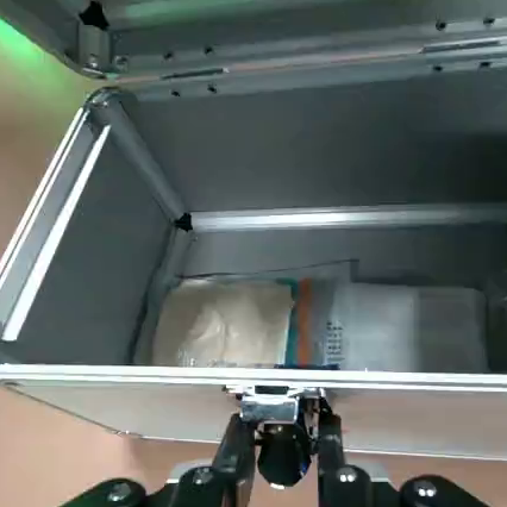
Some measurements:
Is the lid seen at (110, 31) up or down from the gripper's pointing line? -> up
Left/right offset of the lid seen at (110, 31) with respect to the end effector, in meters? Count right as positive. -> -0.097
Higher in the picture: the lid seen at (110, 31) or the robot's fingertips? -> the lid seen at (110, 31)
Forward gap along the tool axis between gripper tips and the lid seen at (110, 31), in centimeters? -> 10.1
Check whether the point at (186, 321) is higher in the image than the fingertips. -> yes
